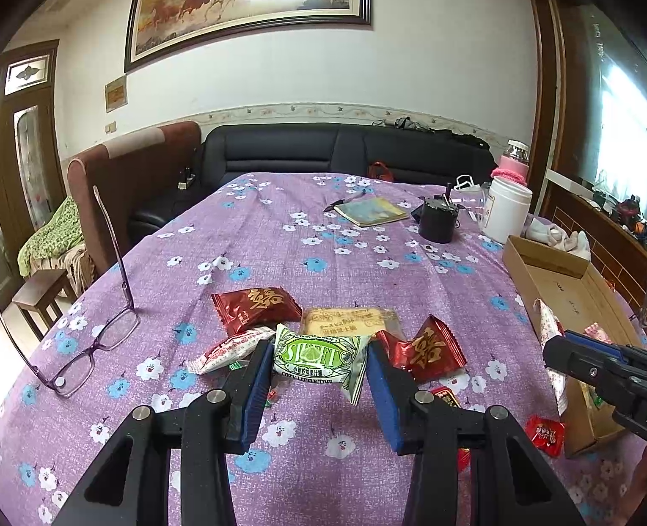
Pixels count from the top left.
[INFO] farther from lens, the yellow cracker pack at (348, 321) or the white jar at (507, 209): the white jar
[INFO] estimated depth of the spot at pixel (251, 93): 140.0 centimeters
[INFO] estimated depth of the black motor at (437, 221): 35.8 centimeters
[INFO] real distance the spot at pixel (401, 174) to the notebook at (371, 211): 103.7 centimeters
